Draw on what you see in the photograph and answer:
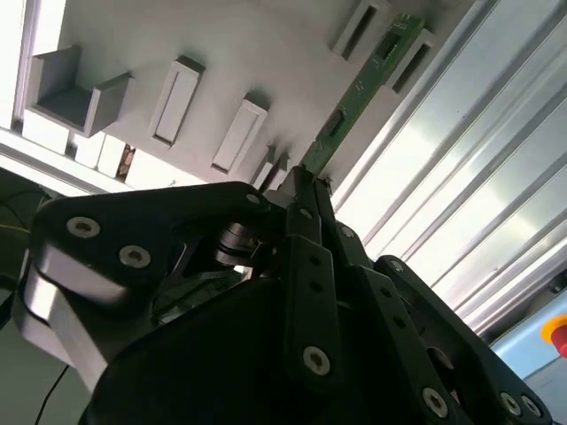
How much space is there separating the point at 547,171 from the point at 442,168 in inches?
2.98

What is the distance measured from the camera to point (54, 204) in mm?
75

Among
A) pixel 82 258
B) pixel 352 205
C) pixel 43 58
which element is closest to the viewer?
pixel 82 258

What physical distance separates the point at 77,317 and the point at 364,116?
0.207 meters

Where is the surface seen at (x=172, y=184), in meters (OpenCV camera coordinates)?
(-0.086, -0.020, 0.275)

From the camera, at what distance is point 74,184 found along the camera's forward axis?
0.921 feet

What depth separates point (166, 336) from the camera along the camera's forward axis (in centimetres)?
6.4

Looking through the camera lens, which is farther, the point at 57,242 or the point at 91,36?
the point at 91,36

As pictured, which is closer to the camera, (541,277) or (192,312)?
(192,312)

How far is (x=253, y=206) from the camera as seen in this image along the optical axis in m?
0.115

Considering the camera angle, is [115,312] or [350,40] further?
[350,40]

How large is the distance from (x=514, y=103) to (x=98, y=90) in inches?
10.13

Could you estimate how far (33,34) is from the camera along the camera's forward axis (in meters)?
0.222

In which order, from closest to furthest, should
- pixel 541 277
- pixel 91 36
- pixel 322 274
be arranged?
pixel 322 274
pixel 91 36
pixel 541 277

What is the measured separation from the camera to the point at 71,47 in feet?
0.705

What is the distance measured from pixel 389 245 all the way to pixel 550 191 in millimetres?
125

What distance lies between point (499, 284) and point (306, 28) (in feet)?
0.886

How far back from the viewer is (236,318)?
0.075 meters

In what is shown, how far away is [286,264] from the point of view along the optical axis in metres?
0.091

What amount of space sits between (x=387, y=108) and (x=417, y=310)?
15.7cm

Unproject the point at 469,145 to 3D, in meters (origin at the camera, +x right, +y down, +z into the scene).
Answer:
(0.131, -0.045, 0.245)

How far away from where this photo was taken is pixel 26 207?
4.287 feet

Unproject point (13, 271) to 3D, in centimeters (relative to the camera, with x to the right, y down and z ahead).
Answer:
(-116.1, 26.6, 150.0)
